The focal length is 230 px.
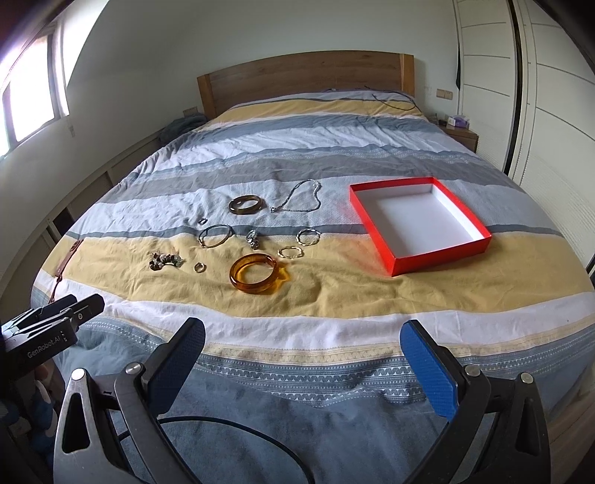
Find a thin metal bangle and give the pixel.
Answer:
(216, 235)

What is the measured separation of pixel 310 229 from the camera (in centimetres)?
40.4

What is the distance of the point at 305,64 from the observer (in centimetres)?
136.6

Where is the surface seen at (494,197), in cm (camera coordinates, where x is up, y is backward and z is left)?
(14.1, -40.9, -47.5)

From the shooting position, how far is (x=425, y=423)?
15.4cm

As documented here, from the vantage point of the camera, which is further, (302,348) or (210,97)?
(210,97)

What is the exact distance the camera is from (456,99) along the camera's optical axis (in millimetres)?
1367

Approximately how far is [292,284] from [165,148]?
4.141 feet

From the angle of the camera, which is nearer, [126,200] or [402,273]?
[402,273]

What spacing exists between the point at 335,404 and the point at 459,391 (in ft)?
0.59

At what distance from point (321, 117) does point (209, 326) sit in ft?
4.12

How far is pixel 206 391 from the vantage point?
7.86 inches

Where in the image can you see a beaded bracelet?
[166,260]

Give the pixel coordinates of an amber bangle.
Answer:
(254, 274)

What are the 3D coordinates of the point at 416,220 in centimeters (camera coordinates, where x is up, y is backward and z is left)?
(6.1, -38.6, -21.1)

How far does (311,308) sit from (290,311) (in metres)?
0.03

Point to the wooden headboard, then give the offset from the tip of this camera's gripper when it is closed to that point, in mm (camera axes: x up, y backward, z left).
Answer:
(305, 80), offset (1426, -1329, -19)

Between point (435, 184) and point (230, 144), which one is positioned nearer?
point (435, 184)

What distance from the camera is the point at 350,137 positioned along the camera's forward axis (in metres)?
0.78

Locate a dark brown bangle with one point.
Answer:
(245, 205)

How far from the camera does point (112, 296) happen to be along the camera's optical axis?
32.9 cm

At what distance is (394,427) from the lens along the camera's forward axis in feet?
0.52

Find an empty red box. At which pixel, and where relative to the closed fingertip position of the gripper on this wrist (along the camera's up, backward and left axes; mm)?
[418,223], offset (91, -249, -211)
